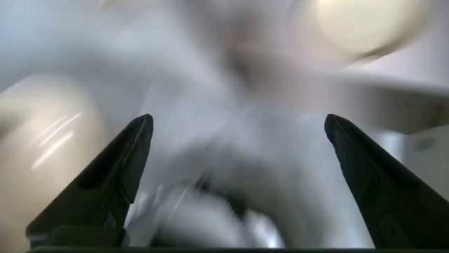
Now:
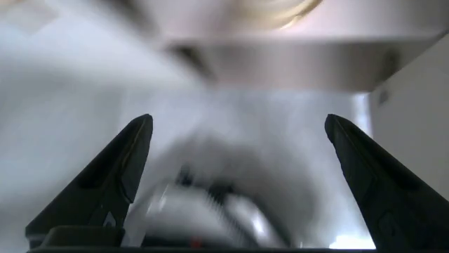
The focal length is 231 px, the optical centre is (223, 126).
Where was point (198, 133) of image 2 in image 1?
[216, 140]
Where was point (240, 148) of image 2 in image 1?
[257, 162]
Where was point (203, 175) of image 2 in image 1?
[215, 183]
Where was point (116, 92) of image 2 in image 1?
[139, 86]
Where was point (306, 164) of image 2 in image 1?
[322, 189]
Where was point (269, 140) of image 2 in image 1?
[287, 158]
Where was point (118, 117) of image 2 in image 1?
[137, 111]
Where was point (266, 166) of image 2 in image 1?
[281, 184]
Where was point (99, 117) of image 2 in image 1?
[120, 108]
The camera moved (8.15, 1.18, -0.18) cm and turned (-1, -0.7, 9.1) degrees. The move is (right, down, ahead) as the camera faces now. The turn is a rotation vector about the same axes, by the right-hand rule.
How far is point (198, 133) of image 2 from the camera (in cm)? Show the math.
Same point in image 1: (216, 140)
Lens distortion: small
Without the rotation = (216, 140) rotated by (1, 0.7, -9.1) degrees = (221, 137)
Shift in x = 221 − 198 = 23 px
Pixels from centre = 221 − 223 = -2 px
Depth = (focal length × move right − pixels from centre × move ahead) / shift = (231 × 8.15 − (-2) × (-0.18)) / 23 = (1882.65 − 0.36) / 23 = 1882.29 / 23 = 81.8 cm
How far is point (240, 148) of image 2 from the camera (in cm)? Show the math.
Same point in image 1: (257, 162)
Lens distortion: small
Without the rotation = (257, 162) rotated by (1, 0.7, -9.1) degrees = (265, 152)
Shift in x = 265 − 240 = 25 px
Pixels from centre = 265 − 223 = 42 px
Depth = (focal length × move right − pixels from centre × move ahead) / shift = (231 × 8.15 − 42 × (-0.18)) / 25 = (1882.65 − (-7.56)) / 25 = 1890.21 / 25 = 75.6 cm
